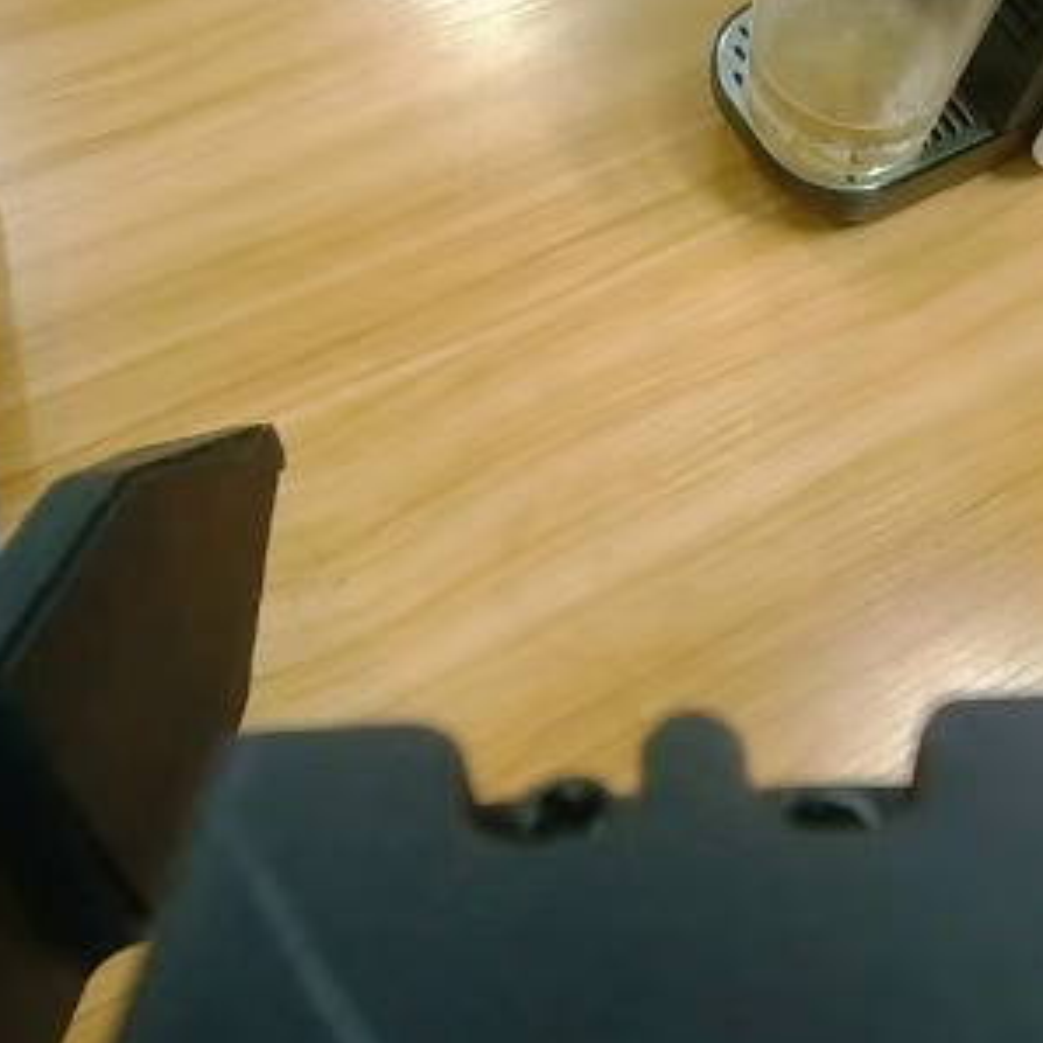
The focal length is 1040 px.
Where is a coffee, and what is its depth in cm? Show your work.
Location: (869, 47)
Edges: (762, 47), (938, 106)
Size in pixels = √((938 - 762)² + (106 - 47)²) = 186 px
Real size ≈ 5.5 cm
Distance from the camera = focal length · real size / size in pixels = 1040 · 5.5 / 186 = 30.8 cm
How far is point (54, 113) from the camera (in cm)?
33.9
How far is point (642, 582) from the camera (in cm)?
30.3
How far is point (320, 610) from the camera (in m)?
0.290
